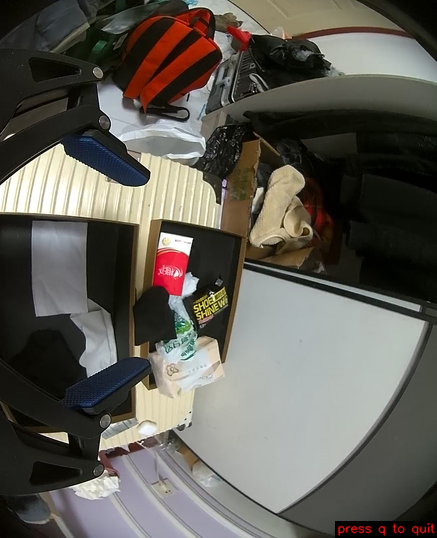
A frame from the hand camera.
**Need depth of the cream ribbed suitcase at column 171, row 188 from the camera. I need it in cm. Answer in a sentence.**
In this image, the depth of the cream ribbed suitcase at column 171, row 188 is roughly 34.2 centimeters.

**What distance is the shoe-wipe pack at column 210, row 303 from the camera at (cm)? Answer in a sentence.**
In camera coordinates, the shoe-wipe pack at column 210, row 303 has a depth of 39.1 centimeters.

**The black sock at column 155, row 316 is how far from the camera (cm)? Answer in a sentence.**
The distance between the camera and the black sock at column 155, row 316 comes out to 27.3 centimeters.

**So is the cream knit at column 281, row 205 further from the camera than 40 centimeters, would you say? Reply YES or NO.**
YES

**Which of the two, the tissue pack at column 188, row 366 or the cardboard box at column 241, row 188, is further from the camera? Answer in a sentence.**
Out of the tissue pack at column 188, row 366 and the cardboard box at column 241, row 188, the one further from the camera is the cardboard box.

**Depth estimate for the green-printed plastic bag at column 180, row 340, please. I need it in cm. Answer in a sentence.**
The green-printed plastic bag at column 180, row 340 sits 33.1 centimeters from the camera.

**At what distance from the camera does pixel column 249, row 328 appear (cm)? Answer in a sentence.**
Along the camera's viewing axis, pixel column 249, row 328 is 44.8 centimeters out.

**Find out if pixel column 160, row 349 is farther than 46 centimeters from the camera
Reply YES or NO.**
NO

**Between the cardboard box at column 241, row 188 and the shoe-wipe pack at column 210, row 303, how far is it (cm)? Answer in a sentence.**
Taking depth into account, the shoe-wipe pack at column 210, row 303 and the cardboard box at column 241, row 188 are 36.5 centimeters apart.

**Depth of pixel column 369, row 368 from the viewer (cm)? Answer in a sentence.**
Along the camera's viewing axis, pixel column 369, row 368 is 24.7 centimeters out.

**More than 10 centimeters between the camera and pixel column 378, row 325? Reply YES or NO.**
YES

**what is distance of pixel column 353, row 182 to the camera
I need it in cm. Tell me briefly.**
Pixel column 353, row 182 is at a depth of 33.1 centimeters.

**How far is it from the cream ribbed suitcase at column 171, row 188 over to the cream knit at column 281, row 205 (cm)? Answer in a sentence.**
As the crow flies, the cream ribbed suitcase at column 171, row 188 to the cream knit at column 281, row 205 is 32.6 centimeters.

